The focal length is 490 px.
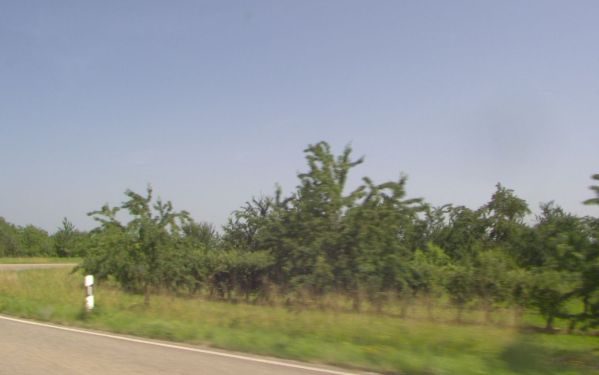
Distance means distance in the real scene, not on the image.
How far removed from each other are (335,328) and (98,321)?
503 cm

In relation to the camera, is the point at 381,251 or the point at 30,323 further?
the point at 381,251

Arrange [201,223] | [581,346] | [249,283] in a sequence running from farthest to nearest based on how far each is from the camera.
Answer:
[201,223]
[249,283]
[581,346]

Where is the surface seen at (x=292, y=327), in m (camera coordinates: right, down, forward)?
(-0.13, 2.54, 9.04)

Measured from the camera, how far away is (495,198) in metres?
41.0

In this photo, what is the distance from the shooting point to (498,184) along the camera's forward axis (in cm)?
4402

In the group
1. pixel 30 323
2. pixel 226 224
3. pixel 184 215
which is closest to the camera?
pixel 30 323

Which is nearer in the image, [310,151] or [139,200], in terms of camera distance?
[310,151]

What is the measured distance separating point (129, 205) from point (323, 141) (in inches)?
402

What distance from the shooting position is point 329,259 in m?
18.4

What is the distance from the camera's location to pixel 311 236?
55.4 ft

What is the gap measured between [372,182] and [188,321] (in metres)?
7.77

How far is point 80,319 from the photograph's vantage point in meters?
10.4

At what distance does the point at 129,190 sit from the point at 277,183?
8141mm

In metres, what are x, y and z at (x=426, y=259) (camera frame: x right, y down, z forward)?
(7.03, 3.83, 26.97)

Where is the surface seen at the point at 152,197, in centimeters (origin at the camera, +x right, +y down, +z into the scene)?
(-677, 46, 2240)

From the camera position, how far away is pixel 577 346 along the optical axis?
17412mm

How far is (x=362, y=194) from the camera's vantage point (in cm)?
1922

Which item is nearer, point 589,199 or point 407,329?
point 407,329

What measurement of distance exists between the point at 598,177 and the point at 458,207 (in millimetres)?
18764

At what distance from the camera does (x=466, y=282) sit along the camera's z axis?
21.4 metres

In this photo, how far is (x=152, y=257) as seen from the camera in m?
21.6

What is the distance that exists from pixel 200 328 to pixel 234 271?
17783 mm
